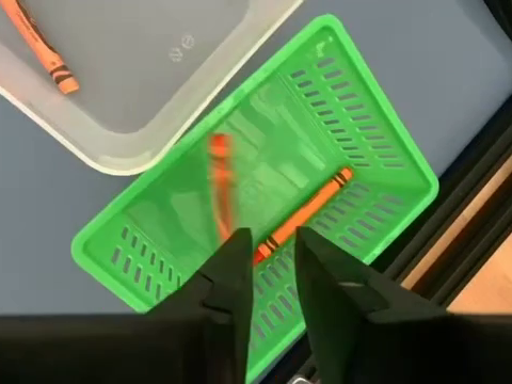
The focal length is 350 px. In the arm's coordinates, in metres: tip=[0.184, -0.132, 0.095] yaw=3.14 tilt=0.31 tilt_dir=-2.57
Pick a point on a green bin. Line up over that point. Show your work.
Green bin: pixel (262, 214)
Spot straight below the gripper: (215, 190)
Gap right in the picture ≈ 0.031 m
Gap up in the picture ≈ -0.018 m
Picture right, in the arm's axes = (cos(yaw), sin(yaw)) = (cos(3.14), sin(3.14)) = (-1.000, 0.002)
Picture up, in the arm's axes = (-sin(yaw), cos(yaw)) = (-0.002, -1.000)
Move = gap right × picture right + gap up × picture up = 0.031 × (-1.000, 0.002) + (-0.018) × (-0.002, -1.000) = (-0.031, 0.018) m
Goal = tip + move = (0.184, -0.132) + (-0.031, 0.018) = (0.153, -0.114) m
Length of the move = √((-0.031)² + 0.018²) = 0.036 m
Lined up before the move (within 0.02 m)? 0.036 ≥ 0.02, so no
